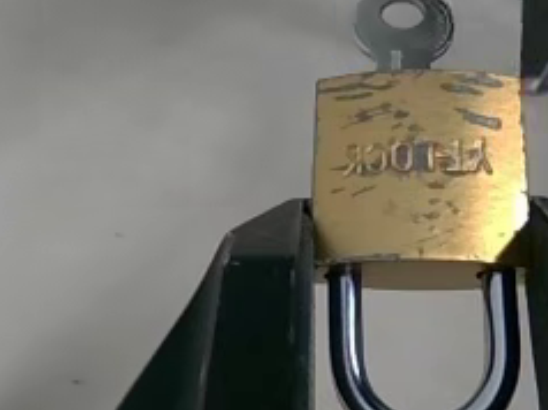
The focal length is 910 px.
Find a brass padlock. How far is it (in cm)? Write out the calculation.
Pixel: (420, 203)
Opposite edges: (314, 219), (526, 219)
Apparent size = 526 - 314 = 212 px
Real size ≈ 2.2 cm
Depth = focal length * real size / apparent size = 910 * 2.2 / 212 = 9.4 cm
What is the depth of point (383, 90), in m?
0.103
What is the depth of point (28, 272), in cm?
18.0
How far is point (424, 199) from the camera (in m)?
0.095
